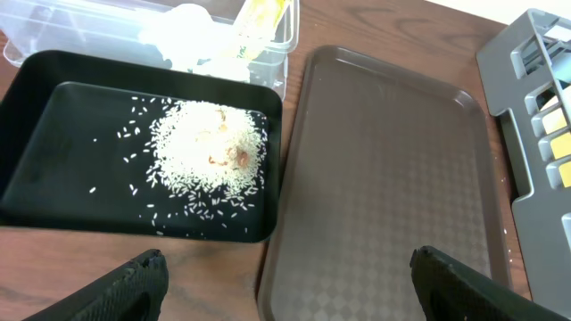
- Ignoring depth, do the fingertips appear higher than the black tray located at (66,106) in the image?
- no
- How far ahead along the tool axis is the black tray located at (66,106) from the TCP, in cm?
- 24.4 cm
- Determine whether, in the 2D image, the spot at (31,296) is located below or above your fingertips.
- below
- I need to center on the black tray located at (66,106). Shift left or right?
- left
